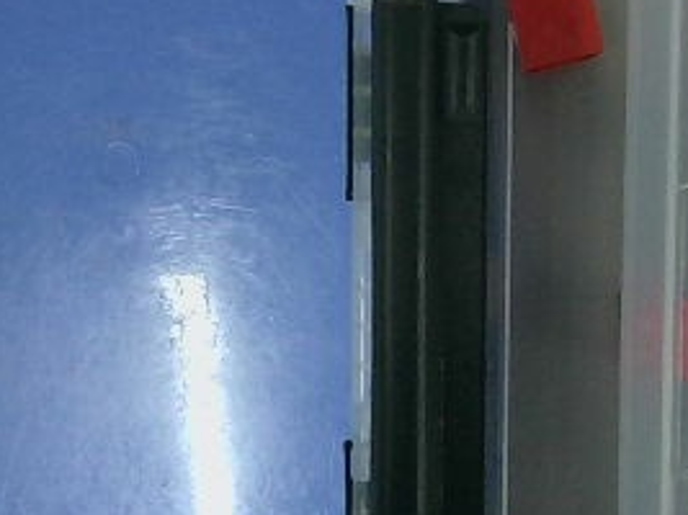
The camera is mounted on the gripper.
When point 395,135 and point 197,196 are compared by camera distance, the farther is point 197,196.
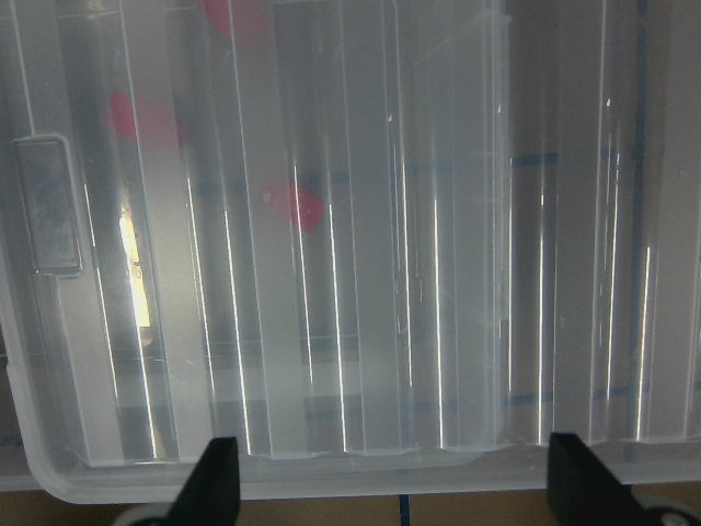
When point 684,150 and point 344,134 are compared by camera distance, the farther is point 684,150.
